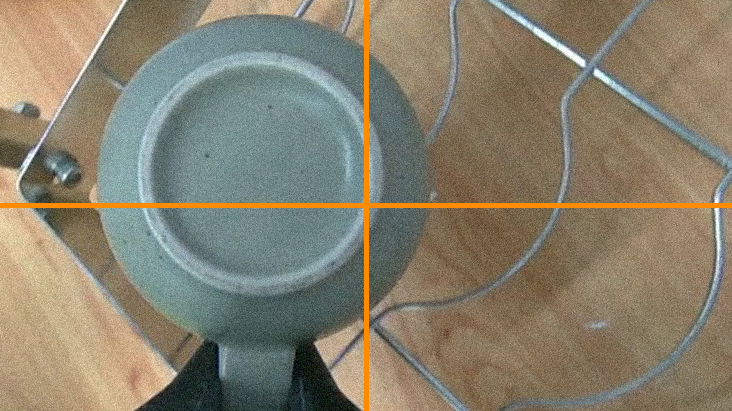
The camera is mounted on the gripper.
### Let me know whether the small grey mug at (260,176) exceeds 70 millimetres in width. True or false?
false

